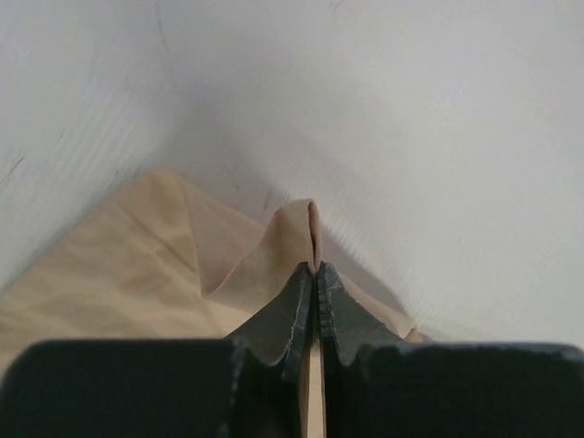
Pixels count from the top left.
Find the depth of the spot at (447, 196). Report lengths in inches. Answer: 10.4
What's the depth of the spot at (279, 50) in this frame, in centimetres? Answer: 22.8
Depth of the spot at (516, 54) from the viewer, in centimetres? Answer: 25.1
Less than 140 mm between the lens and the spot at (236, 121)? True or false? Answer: False
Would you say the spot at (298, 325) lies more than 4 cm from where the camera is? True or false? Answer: True
